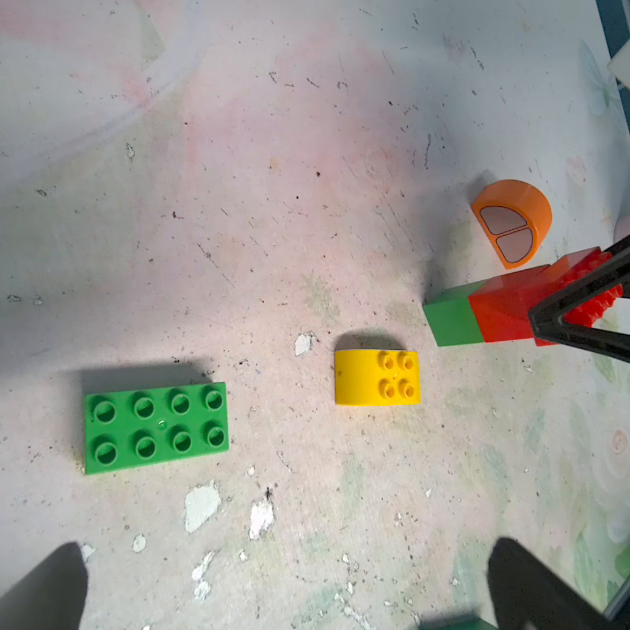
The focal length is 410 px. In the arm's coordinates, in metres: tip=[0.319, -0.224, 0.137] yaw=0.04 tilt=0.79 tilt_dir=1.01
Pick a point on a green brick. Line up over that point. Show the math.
Green brick: at (147, 426)
Going straight down, the gripper lands at: (161, 461)
Offset right in the image: about -0.012 m
Offset up in the image: about 0.018 m
Image right, in the arm's axes = (cos(yaw), sin(yaw)) = (cos(0.04), sin(0.04)) = (0.999, 0.040)
Image up, in the arm's axes = (-sin(yaw), cos(yaw)) = (-0.040, 0.999)
Move = offset right * image right + offset up * image up = -0.012 * (0.999, 0.040) + 0.018 * (-0.040, 0.999) = (-0.013, 0.018) m
Goal = tip + move = (0.319, -0.224) + (-0.013, 0.018) = (0.306, -0.206) m
Length of the move = sqrt((-0.013)^2 + 0.018^2) = 0.022 m
Lined up before the move (within 0.02 m)? 0.022 >= 0.02, so no
